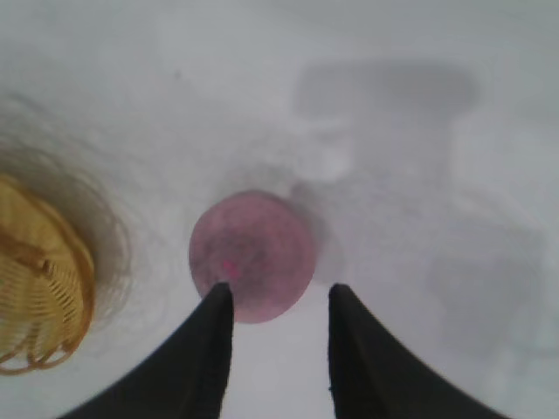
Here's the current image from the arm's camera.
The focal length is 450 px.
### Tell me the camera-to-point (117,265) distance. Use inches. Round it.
About 10 inches.

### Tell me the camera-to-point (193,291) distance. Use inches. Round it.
About 10 inches.

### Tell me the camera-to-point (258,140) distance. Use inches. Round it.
About 9 inches.

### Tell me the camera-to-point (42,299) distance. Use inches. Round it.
About 10 inches.

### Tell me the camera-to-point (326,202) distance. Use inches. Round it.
About 9 inches.

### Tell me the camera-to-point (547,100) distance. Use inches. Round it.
About 8 inches.

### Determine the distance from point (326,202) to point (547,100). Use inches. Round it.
About 4 inches.

